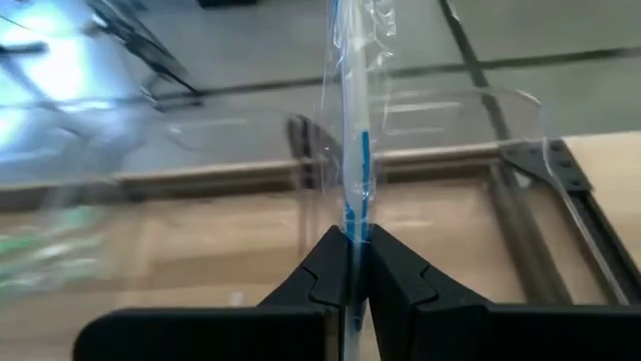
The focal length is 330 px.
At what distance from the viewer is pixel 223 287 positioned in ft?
0.920

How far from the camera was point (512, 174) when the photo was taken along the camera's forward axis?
29.3 cm

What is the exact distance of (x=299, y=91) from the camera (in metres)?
1.808

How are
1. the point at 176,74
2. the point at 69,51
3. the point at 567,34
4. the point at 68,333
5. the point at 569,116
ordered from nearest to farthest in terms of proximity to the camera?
1. the point at 68,333
2. the point at 569,116
3. the point at 176,74
4. the point at 567,34
5. the point at 69,51

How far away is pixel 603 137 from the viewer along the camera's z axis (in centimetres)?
30.7

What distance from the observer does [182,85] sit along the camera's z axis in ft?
6.367

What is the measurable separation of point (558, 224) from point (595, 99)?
1792 mm

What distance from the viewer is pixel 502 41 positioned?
193.2 centimetres

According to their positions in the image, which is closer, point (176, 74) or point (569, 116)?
point (569, 116)

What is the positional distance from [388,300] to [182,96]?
81.43 inches

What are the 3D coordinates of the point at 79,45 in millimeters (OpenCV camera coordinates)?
(-1859, -1006, 2412)

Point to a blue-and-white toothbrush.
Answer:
(353,149)

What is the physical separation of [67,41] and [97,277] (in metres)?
3.035

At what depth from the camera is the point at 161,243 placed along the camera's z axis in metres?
0.314

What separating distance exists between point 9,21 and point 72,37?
0.726 metres

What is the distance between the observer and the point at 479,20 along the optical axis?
2.086 meters

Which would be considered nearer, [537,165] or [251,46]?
[537,165]

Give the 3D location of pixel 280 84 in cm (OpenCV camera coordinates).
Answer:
(-26.5, -54.5, 186.4)
